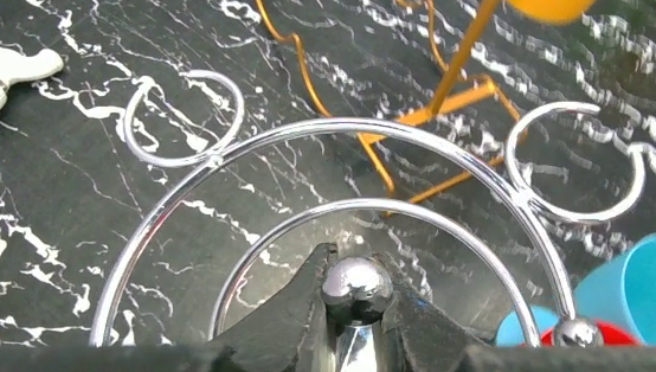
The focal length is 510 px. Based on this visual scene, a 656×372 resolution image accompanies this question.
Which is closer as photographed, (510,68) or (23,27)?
(23,27)

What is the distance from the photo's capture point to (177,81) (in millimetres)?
485

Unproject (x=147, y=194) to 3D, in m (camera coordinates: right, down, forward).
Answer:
(-0.148, 0.008, 0.432)

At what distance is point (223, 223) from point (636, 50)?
53.1 centimetres

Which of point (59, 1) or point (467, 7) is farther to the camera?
point (467, 7)

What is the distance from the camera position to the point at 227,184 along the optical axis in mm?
447

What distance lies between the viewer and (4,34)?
478mm

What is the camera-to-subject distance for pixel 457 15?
0.577m

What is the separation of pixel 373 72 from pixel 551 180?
0.687 feet

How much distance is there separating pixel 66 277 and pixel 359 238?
22.9 centimetres

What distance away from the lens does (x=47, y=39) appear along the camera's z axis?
0.484 metres

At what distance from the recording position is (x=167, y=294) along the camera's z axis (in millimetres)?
400

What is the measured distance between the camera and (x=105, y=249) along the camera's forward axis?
1.338 ft

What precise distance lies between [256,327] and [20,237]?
38.6 centimetres

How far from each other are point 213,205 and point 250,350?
36.9cm

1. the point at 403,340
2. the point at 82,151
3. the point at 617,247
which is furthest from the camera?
the point at 617,247

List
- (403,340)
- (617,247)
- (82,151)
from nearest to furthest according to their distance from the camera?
(403,340) → (82,151) → (617,247)

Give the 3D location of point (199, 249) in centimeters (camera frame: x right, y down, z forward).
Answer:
(-10.2, 5.1, 41.8)

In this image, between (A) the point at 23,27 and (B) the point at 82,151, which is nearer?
(B) the point at 82,151

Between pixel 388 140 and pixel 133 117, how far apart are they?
0.754 feet

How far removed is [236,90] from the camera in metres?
0.476

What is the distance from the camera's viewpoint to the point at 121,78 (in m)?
0.476

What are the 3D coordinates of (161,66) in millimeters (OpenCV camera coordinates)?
(-153, -110, 488)
